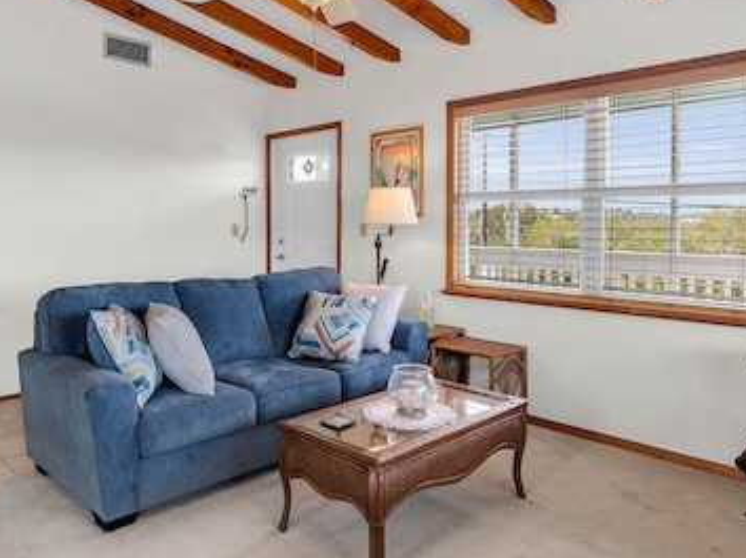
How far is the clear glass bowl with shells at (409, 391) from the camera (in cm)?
257.6
